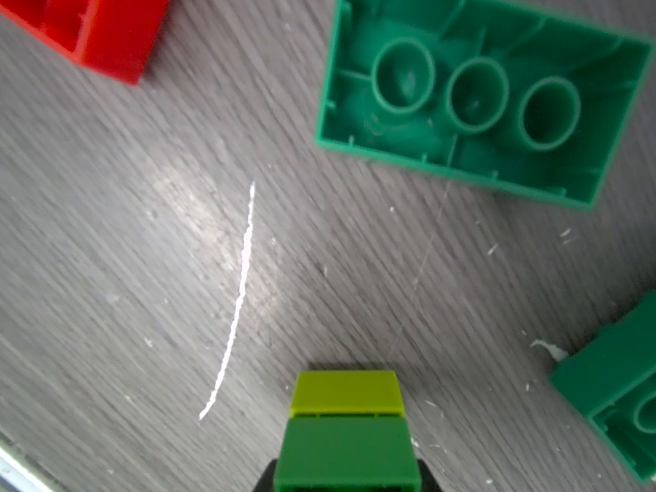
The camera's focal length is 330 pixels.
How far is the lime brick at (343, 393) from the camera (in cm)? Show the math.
Real size ≈ 3.1 cm
Edge pixels: (294, 394), (401, 393)
Size in the image = √((401 − 294)² + (394 − 393)²) = 107 px
Depth = focal length × real size ÷ size in the image = 330 × 3.1 ÷ 107 = 9.6 cm
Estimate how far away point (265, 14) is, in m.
0.081
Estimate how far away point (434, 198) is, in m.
0.094
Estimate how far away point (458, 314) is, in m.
0.105
